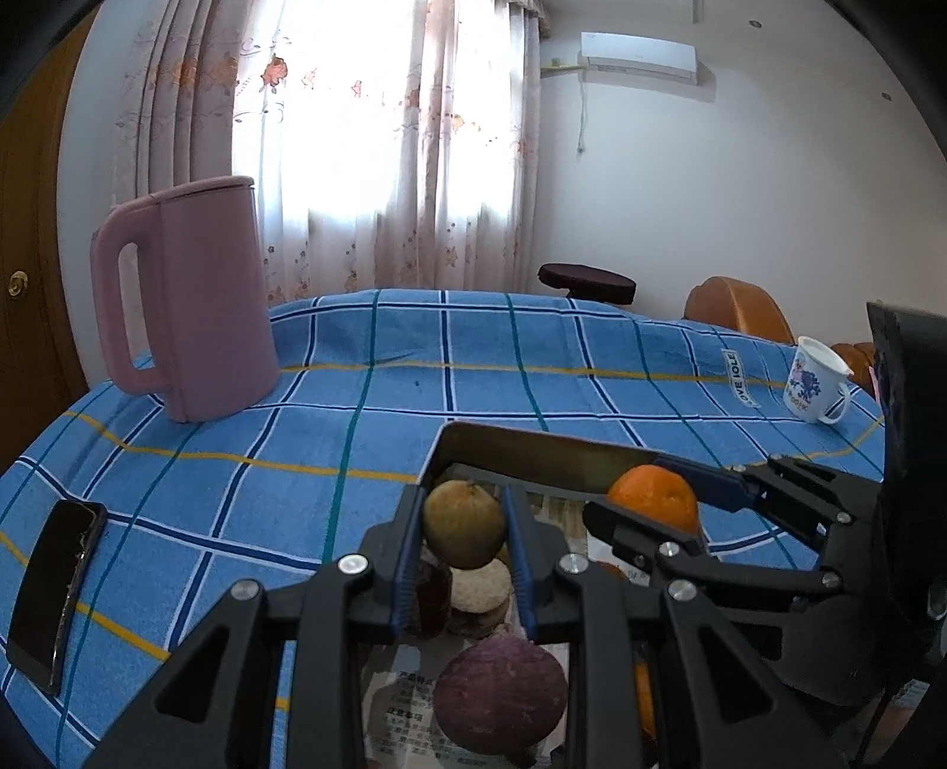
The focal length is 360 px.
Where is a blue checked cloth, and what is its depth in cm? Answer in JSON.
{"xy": [274, 490], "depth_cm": 21.1}
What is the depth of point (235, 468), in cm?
22.1
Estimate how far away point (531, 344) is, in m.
0.385
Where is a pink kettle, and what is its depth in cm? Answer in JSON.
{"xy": [195, 238], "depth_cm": 20.8}
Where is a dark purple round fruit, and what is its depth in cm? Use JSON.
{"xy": [501, 695], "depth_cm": 8.2}
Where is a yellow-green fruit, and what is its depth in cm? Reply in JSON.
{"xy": [465, 524], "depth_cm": 10.1}
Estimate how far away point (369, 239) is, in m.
1.166
